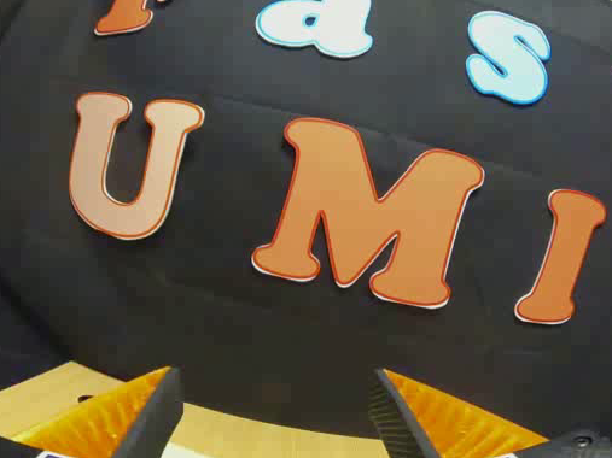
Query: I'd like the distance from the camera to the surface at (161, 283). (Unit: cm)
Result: 71.9 centimetres
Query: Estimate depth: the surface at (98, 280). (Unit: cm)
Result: 73.0 centimetres
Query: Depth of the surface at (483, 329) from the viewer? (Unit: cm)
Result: 68.2 centimetres
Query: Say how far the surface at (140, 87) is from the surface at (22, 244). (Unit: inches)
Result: 19.4 inches
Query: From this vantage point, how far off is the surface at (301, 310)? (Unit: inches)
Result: 27.9 inches
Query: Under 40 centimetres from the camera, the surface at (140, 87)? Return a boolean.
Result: False
